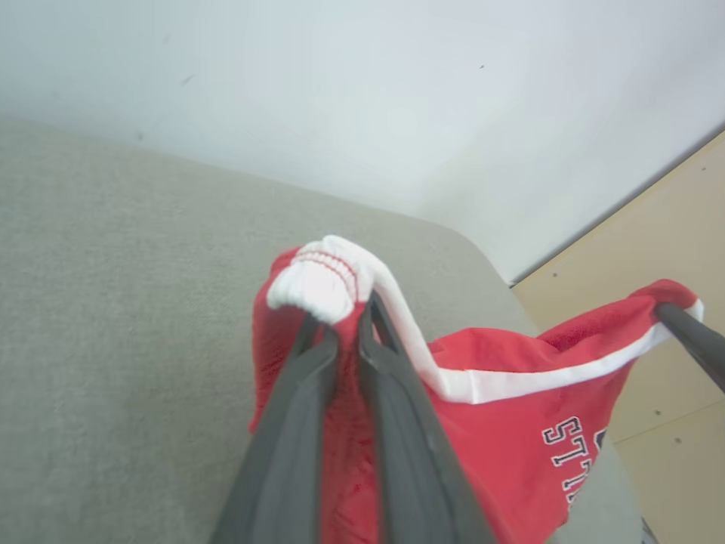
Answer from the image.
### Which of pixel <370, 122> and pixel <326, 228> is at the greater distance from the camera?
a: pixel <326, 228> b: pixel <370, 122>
b: pixel <370, 122>

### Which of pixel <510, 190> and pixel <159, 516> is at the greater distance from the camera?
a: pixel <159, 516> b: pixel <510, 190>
b: pixel <510, 190>

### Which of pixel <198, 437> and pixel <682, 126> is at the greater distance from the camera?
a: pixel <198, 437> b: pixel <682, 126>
b: pixel <682, 126>

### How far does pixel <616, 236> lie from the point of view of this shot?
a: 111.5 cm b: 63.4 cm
a: 111.5 cm

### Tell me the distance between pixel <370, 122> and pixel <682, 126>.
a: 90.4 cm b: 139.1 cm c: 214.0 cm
a: 90.4 cm

